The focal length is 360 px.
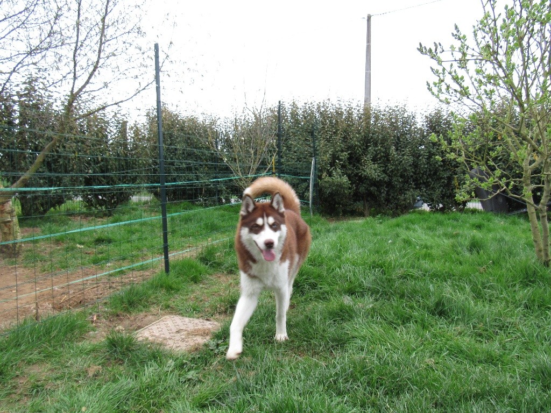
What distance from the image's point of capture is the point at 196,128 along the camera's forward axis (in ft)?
30.9

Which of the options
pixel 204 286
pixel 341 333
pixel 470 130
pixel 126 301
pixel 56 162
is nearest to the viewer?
pixel 341 333

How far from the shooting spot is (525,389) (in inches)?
78.7

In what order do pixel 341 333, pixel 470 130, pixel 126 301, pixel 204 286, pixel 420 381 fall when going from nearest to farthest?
pixel 420 381 < pixel 341 333 < pixel 126 301 < pixel 204 286 < pixel 470 130

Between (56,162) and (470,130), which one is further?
(470,130)

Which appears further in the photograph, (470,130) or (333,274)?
(470,130)

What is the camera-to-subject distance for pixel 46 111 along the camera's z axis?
4.46 metres

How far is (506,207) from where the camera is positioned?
7996 millimetres

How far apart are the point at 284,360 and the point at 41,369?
166cm

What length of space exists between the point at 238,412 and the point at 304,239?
1883 mm

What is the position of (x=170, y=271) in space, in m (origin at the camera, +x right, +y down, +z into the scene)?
(-1.29, 0.80, 4.41)

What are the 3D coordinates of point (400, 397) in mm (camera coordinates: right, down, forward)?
(704, 1079, 2018)

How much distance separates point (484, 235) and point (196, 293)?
417 cm

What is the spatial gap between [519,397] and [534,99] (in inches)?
105

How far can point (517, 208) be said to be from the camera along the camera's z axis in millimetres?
8070

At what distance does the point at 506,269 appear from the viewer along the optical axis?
3650 mm

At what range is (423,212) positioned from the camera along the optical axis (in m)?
8.91

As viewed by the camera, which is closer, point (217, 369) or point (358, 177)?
point (217, 369)

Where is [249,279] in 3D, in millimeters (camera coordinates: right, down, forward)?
(-205, 572, 2799)

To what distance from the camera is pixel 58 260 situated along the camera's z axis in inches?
191

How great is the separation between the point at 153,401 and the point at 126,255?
3144 mm

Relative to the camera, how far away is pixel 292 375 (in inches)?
89.4

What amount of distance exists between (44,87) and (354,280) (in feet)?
13.7
